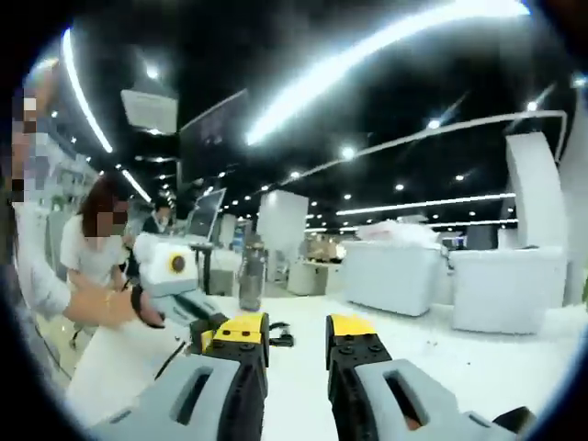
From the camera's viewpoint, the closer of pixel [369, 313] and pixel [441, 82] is pixel [369, 313].
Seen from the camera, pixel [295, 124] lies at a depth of 2.94 m.
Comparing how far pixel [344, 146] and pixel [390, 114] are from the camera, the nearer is pixel [390, 114].
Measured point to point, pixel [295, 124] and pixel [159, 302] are 3.25 m apart.
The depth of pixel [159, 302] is 0.17 m.
